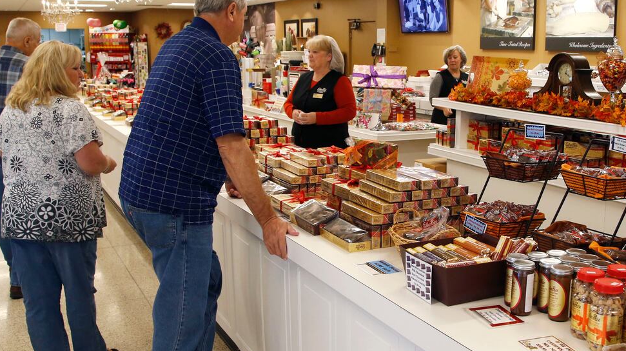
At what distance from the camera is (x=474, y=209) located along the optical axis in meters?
2.62

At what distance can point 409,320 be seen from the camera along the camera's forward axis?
1.96 metres

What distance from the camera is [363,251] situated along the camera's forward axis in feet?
8.55

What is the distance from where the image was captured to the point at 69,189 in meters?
3.29

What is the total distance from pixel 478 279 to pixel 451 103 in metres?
3.06

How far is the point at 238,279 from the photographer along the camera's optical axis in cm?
361

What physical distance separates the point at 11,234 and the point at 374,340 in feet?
6.54

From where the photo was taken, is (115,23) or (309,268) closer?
(309,268)

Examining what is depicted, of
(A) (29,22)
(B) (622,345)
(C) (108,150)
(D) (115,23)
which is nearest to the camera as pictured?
(B) (622,345)

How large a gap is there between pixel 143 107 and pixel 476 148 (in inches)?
120

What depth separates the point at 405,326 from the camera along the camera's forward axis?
198cm

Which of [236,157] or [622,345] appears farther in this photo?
[236,157]

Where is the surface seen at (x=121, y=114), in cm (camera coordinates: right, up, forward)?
(-222, 72, 760)

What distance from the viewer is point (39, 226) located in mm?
3239

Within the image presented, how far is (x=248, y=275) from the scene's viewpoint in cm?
343

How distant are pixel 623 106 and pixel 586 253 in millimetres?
1847

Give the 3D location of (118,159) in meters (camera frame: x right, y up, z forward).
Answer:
(-2.11, 0.18, 7.13)

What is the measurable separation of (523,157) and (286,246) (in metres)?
1.20

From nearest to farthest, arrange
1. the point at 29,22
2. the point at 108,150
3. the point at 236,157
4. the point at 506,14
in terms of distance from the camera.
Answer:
the point at 236,157 < the point at 29,22 < the point at 108,150 < the point at 506,14

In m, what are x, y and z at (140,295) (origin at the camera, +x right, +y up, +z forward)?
(-1.25, -0.88, 4.78)

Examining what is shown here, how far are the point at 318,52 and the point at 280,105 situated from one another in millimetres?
2335

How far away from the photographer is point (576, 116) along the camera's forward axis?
3728mm
